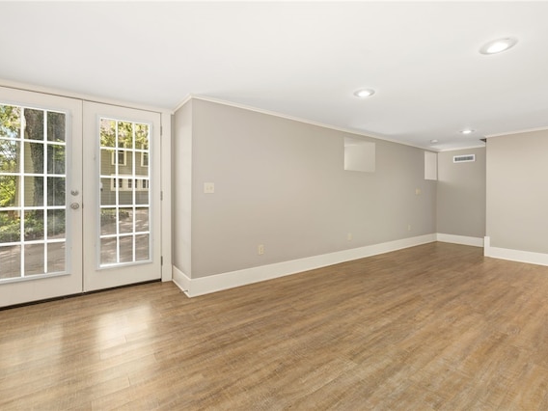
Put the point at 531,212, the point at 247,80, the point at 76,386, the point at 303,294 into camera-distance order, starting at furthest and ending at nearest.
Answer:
the point at 531,212, the point at 303,294, the point at 247,80, the point at 76,386

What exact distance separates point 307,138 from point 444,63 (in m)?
2.19

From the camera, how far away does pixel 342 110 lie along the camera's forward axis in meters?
3.82

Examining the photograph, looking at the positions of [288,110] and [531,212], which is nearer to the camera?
[288,110]

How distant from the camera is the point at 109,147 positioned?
3.41m

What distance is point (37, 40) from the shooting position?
2079 millimetres

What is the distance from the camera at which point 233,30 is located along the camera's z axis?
76.1 inches

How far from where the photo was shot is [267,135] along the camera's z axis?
3.88m

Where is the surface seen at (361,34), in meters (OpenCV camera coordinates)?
(0.62, -1.22, 1.96)

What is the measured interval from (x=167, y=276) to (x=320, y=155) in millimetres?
2978

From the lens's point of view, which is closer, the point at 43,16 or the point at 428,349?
the point at 43,16

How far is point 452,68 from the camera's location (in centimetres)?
250

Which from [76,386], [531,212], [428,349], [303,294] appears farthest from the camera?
[531,212]

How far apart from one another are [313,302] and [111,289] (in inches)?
98.2

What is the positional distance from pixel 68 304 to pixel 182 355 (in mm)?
1814

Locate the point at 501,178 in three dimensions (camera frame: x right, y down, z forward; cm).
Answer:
(432, -51, 519)

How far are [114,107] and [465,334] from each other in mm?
4458

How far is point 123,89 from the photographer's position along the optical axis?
9.99 feet

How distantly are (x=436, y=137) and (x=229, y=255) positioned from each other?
15.8 feet

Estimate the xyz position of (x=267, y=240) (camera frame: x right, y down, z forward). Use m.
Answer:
(-0.09, 0.50, 3.91)

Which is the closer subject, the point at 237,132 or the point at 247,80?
the point at 247,80

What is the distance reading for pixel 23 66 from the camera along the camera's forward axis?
2519 mm

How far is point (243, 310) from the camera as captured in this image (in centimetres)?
290
